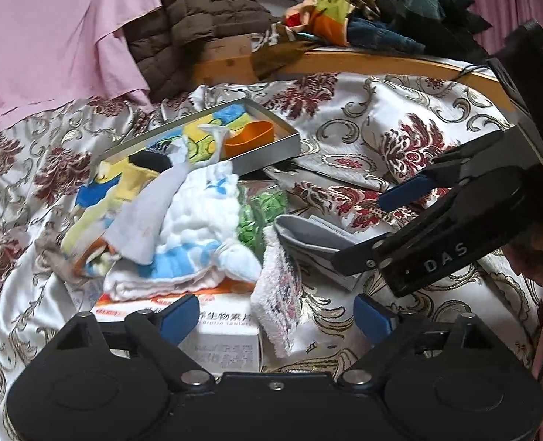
Now find how far the surface at column 405, row 76 is from the surface at column 170, row 23. Use centimeters. Tell me briefly. -> That's roughly 73.2 centimetres.
Guess how far the surface at column 405, row 76 is from the lens. Use centimeters. Tell me briefly. -> It's 42.2 centimetres away.
Guess how far the surface at column 375, row 116 is from the lens. Use centimeters. Tell me briefly. -> Approximately 37.7 centimetres.
Give me the depth of the surface at column 466, row 289. Use centimeters. Tell me briefly. -> I'd say 20.5 centimetres.
What's the z-distance of the surface at column 143, row 114 from the camera (centimeters)? Tell me briefly. -> Somewhere near 72.2 centimetres.
From where this photo was taken, how far away is the surface at column 376, row 146 (centimeters)? Tell me briefly. -> I'd say 39.6 centimetres.
Estimate the distance between the camera and the surface at column 72, row 54. Use centimeters. Tell me briefly. -> About 72.1 centimetres from the camera.
For this image, determine the depth of the surface at column 170, row 23. Use centimeters. Tell me briefly. -> 68.6 centimetres or so.
